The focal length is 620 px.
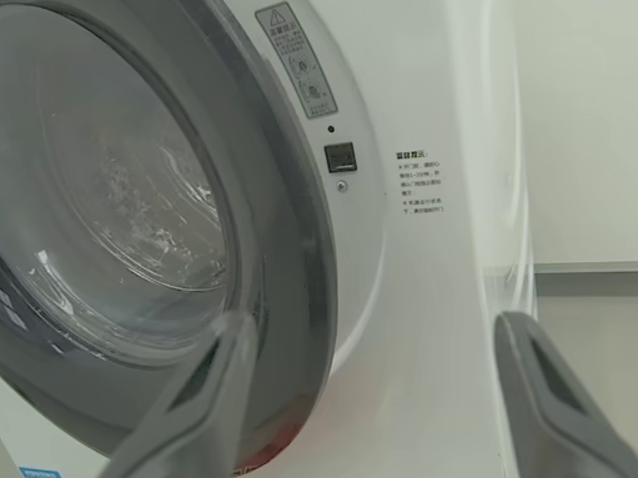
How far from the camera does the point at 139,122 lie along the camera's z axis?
510mm

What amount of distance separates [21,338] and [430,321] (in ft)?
1.234

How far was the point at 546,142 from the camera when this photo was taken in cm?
106.3

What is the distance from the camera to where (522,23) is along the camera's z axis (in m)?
1.001

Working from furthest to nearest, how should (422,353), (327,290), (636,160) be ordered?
(636,160)
(422,353)
(327,290)

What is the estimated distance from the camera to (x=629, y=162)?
1.023 metres

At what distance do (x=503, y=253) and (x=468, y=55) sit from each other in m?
0.196

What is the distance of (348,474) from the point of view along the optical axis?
1.938 feet

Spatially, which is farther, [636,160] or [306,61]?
[636,160]

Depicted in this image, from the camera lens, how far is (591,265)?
3.666 ft

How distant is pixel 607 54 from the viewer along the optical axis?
38.45 inches

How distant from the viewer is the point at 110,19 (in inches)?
15.24

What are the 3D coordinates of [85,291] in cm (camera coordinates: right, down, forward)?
(-22.4, 5.1, 59.3)

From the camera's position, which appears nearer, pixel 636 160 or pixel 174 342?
pixel 174 342

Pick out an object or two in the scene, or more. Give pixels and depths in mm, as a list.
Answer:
- door [290,239]: 376 mm

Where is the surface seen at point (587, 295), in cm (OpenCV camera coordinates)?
(52.8, 10.9, 118.1)

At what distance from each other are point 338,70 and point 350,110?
0.029m

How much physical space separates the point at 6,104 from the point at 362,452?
1.414ft
